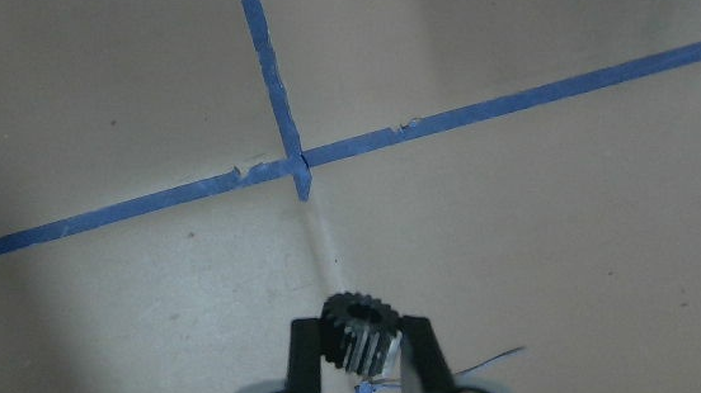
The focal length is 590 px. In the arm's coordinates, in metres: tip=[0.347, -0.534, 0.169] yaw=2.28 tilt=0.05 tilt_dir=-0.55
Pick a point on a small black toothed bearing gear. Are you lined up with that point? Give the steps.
Small black toothed bearing gear: pixel (357, 323)
Where the gripper would land: (361, 359)
Error right in the picture ≈ -0.001 m
Error up in the picture ≈ 0.014 m
Picture right, in the arm's axes = (cos(yaw), sin(yaw)) = (cos(2.28), sin(2.28)) = (-0.651, 0.759)
Picture up, in the arm's axes = (-sin(yaw), cos(yaw)) = (-0.759, -0.651)
Move = error right * picture right + error up * picture up = -0.001 * (-0.651, 0.759) + 0.014 * (-0.759, -0.651) = (-0.010, -0.010) m
Goal = tip + move = (0.347, -0.534) + (-0.010, -0.010) = (0.337, -0.544) m
Length of the move = sqrt((-0.010)^2 + (-0.010)^2) = 0.014 m
Lined up (within 0.02 m)? 0.014 < 0.02, so yes
